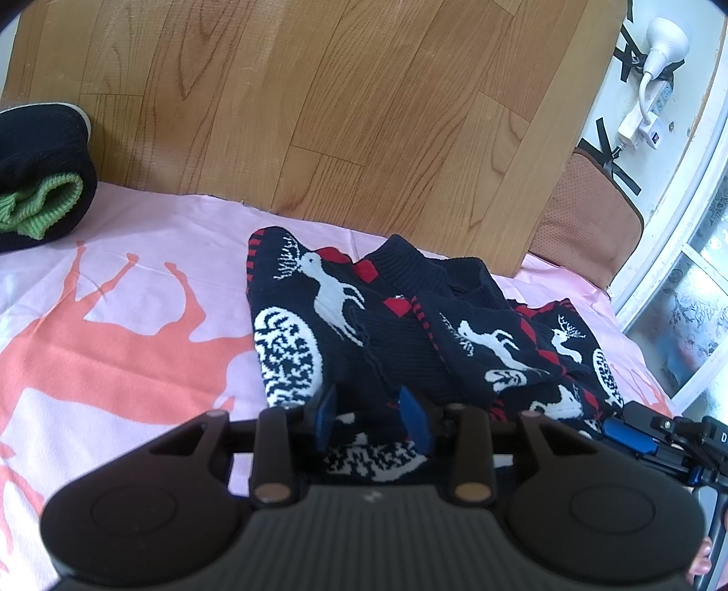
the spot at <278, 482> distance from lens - 6 cm.
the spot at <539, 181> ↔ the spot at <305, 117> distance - 33 cm.
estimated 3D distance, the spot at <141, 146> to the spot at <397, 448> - 39 cm.
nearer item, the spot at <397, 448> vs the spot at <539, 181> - The spot at <397, 448>.
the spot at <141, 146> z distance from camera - 28 cm.
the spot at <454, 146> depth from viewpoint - 38 cm.
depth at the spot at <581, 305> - 54 cm.
